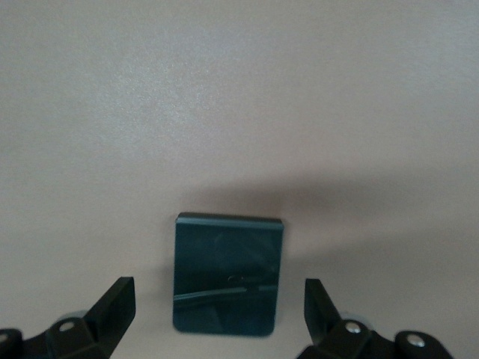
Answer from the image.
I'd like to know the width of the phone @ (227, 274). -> 7.0 centimetres
